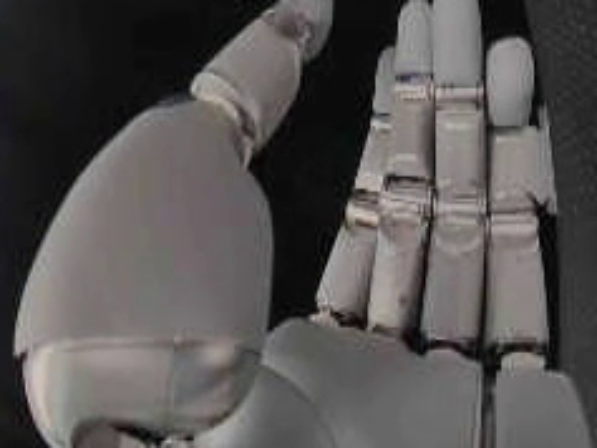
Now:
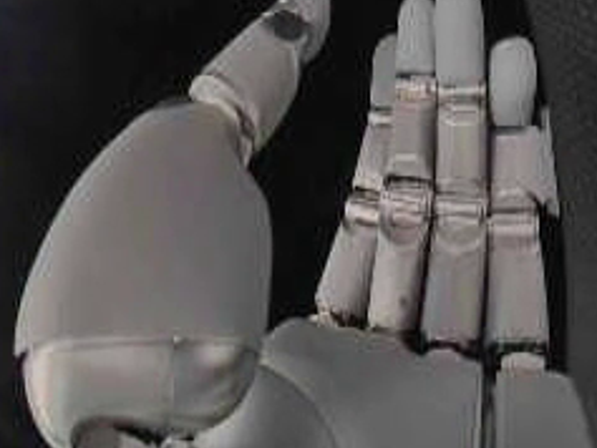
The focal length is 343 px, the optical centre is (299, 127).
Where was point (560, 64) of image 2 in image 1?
[558, 78]
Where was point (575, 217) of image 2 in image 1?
[570, 226]
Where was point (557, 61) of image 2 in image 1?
[555, 75]
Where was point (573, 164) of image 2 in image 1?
[567, 175]
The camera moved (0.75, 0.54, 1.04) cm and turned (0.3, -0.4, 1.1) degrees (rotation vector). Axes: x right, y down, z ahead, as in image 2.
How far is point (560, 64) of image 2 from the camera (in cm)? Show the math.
Match in image 1: (558, 78)
Lens distortion: too large to triangulate
Estimated depth ≈ 27.3 cm
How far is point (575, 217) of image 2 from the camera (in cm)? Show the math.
Match in image 1: (570, 226)
Lens distortion: too large to triangulate
Estimated depth ≈ 25.0 cm
